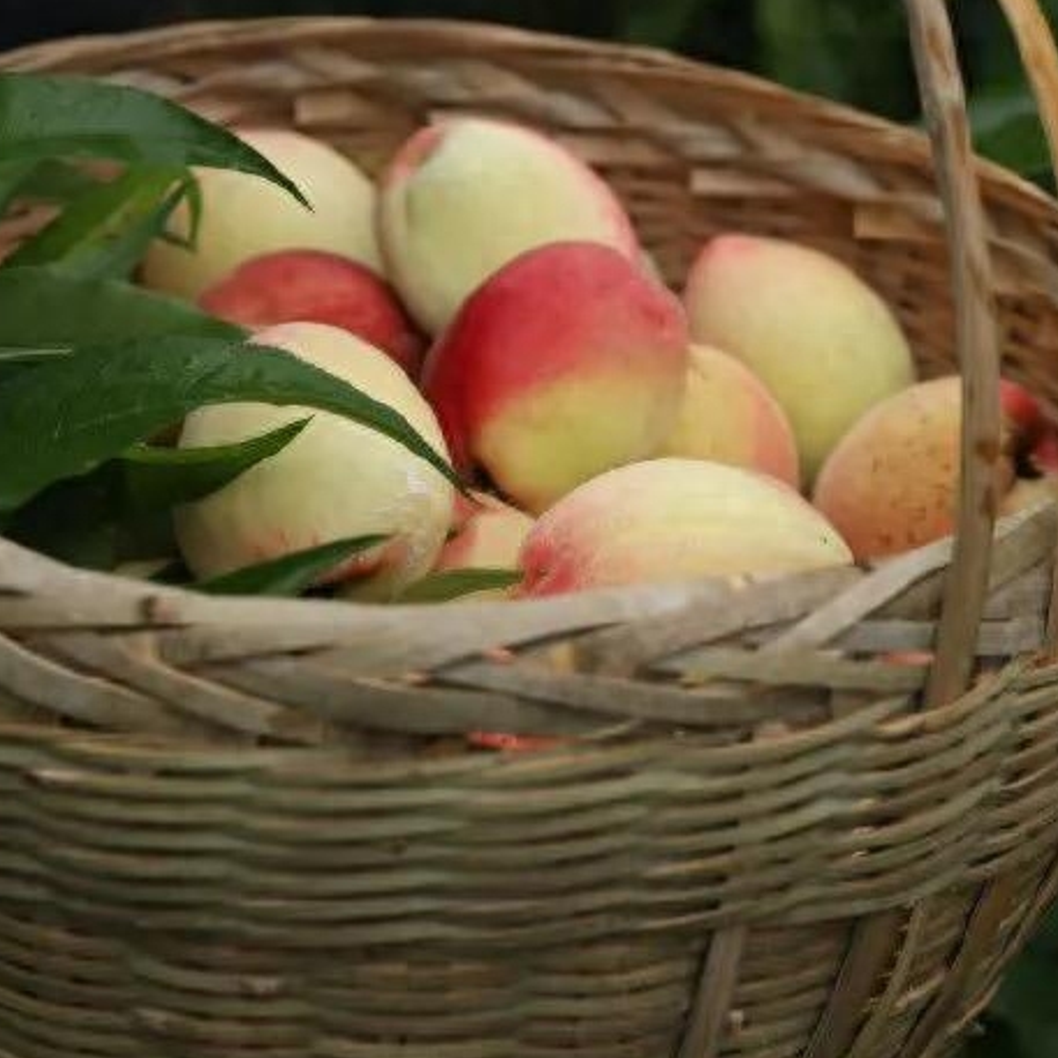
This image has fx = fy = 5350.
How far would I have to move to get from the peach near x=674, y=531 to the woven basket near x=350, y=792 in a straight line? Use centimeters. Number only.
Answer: 13.6
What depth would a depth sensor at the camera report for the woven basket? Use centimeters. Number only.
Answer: 97.5
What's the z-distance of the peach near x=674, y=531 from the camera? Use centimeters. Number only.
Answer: 108.8
